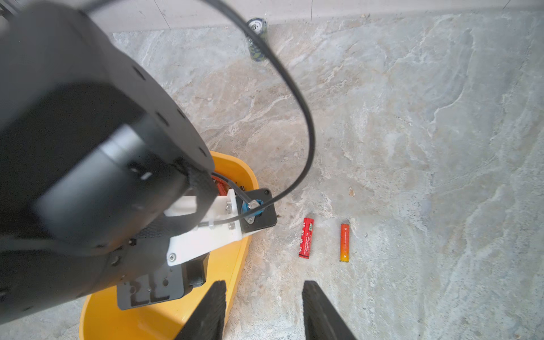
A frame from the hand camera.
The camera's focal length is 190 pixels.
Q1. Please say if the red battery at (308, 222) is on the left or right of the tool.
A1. right

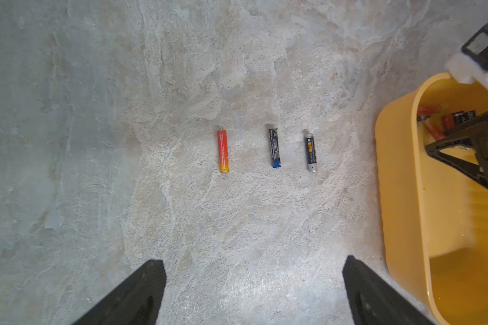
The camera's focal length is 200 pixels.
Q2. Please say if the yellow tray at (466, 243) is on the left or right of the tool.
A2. right

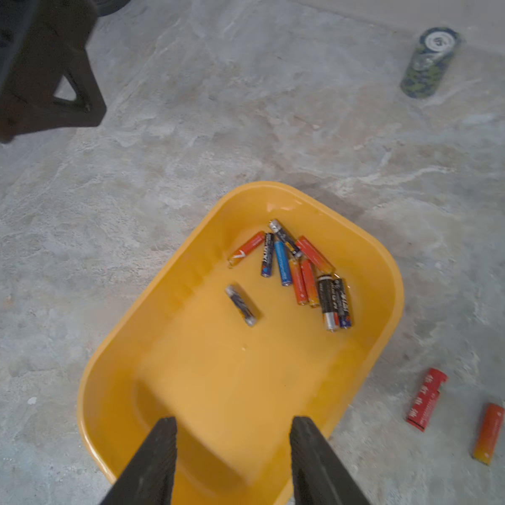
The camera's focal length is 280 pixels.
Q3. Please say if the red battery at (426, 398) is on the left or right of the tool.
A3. right

